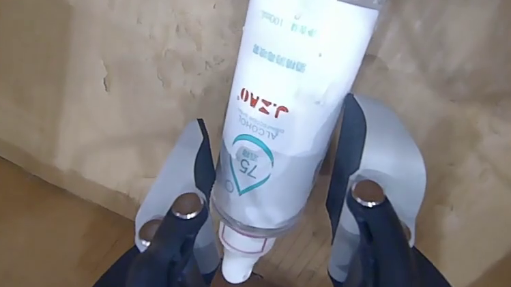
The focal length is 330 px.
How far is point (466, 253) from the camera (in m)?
0.16
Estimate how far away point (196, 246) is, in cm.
8.3
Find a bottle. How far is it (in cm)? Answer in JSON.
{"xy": [310, 20], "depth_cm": 8.7}
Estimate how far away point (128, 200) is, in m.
0.18
